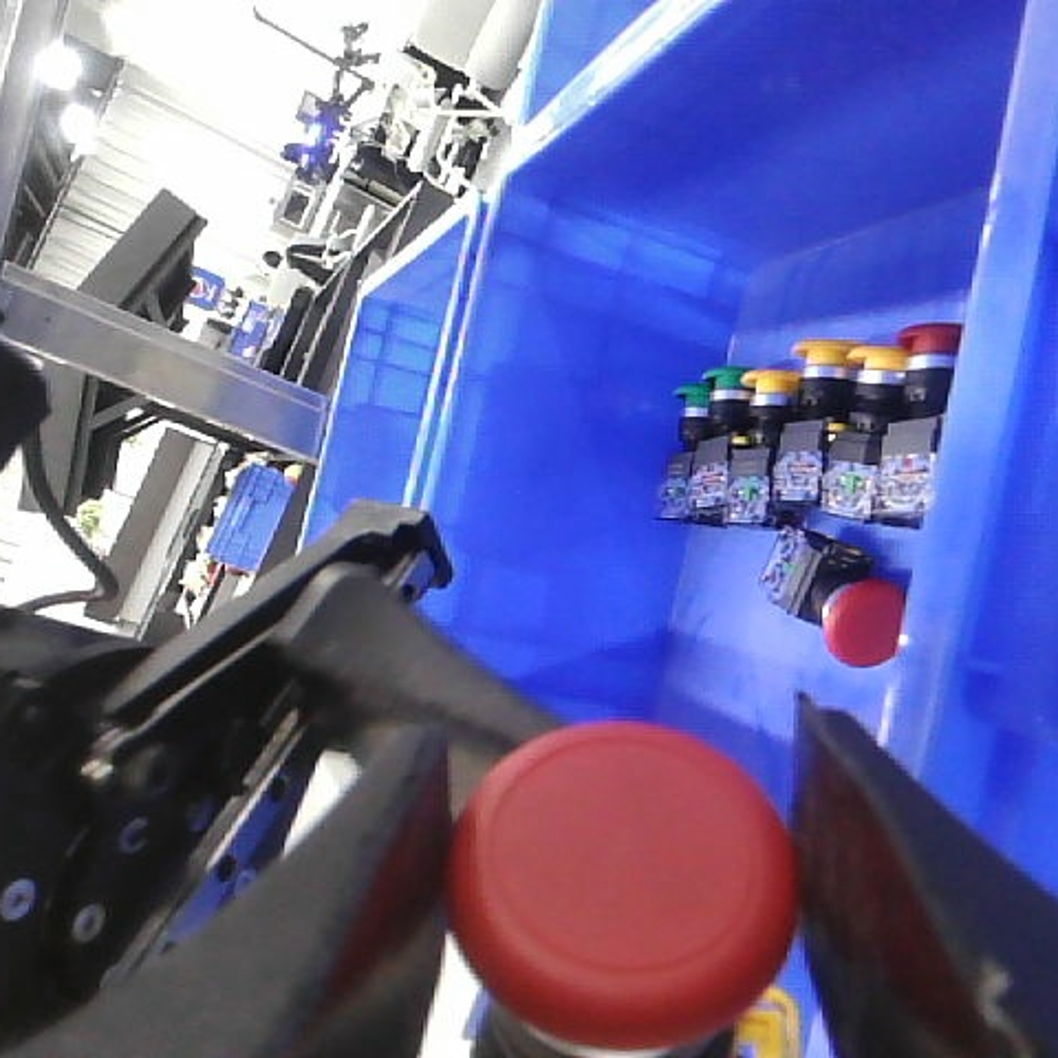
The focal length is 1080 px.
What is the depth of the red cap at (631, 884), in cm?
10.3
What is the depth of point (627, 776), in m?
0.11
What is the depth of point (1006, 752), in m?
0.20
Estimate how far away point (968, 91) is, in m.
0.38
